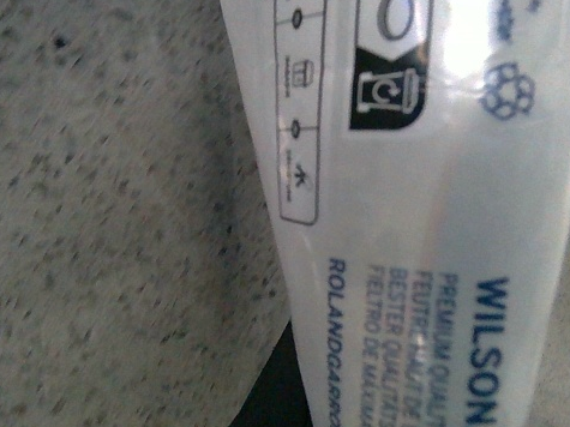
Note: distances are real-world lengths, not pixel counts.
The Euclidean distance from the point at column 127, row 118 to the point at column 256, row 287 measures 63 mm.
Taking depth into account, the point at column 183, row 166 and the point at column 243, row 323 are 52 mm apart.
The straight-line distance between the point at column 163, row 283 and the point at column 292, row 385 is 68 mm.
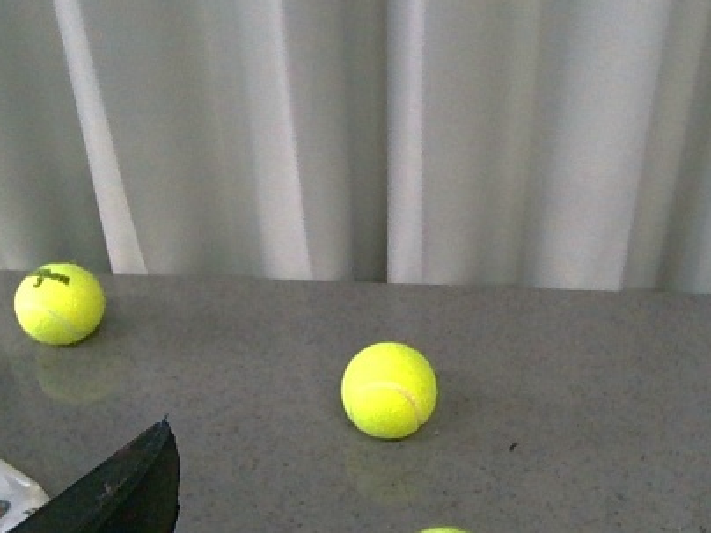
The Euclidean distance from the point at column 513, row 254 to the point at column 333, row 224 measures 186 mm.
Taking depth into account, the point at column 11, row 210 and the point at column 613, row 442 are 601 mm apart.
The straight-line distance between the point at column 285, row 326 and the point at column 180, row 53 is 260 mm.
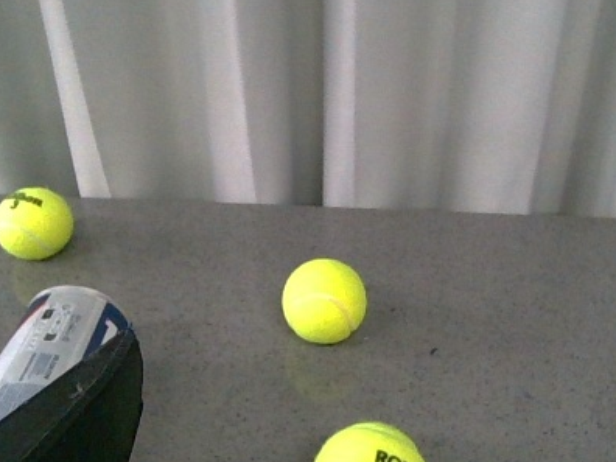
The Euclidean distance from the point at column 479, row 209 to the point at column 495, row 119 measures 112 mm.
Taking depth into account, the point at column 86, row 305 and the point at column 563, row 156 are 521 mm apart.
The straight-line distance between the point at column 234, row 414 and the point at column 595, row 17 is 504 mm.
